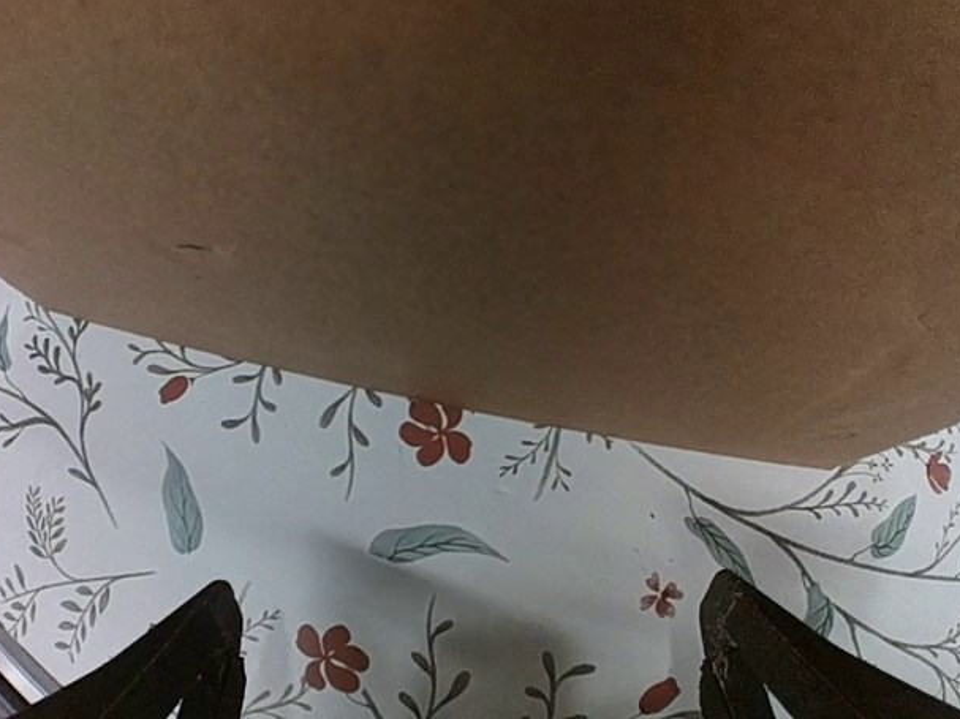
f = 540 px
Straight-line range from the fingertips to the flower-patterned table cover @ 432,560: 1.1 inches.
